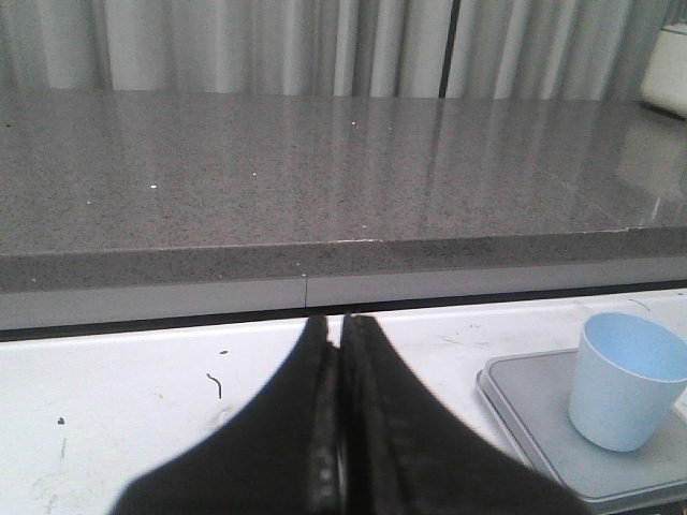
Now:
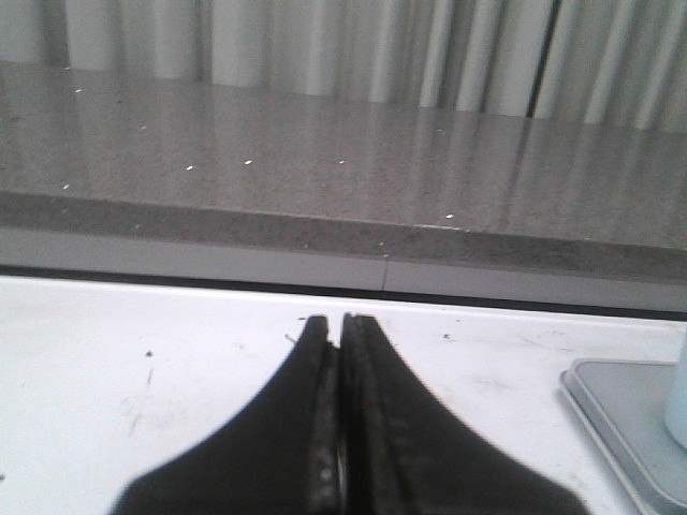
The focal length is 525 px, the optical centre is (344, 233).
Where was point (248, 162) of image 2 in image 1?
[154, 187]
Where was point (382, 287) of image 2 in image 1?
[304, 303]
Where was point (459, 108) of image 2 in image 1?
[374, 94]
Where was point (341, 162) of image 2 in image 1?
[254, 174]
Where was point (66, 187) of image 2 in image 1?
out of view
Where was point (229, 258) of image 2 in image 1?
[141, 296]
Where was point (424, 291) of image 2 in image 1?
[347, 301]
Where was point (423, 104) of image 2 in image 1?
[337, 93]
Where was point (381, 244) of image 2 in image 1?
[297, 264]
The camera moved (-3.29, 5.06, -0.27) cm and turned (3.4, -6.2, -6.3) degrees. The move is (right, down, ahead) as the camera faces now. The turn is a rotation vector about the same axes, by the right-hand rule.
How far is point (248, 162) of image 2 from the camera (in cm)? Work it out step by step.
Match in image 1: (154, 187)
Lens distortion: small
Corrected for the turn = (154, 187) rotated by (-3.4, 6.2, 6.3) degrees = (221, 202)
Shift in y = 202 - 162 = 40 px
Pixels from centre = 202 - 233 = -31 px
Depth = (focal length × move down - pixels from centre × move ahead) / shift = (525 × 5.06 - (-31) × (-0.27)) / 40 = (2656.5 - 8.37) / 40 = 2648.13 / 40 = 66.2 cm
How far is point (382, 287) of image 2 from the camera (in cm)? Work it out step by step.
Match in image 1: (304, 303)
Lens distortion: small
Corrected for the turn = (304, 303) rotated by (-3.4, 6.2, 6.3) degrees = (351, 333)
Shift in y = 333 - 287 = 46 px
Pixels from centre = 333 - 233 = 100 px
Depth = (focal length × move down - pixels from centre × move ahead) / shift = (525 × 5.06 - 100 × (-0.27)) / 46 = (2656.5 - (-27)) / 46 = 2683.5 / 46 = 58.3 cm
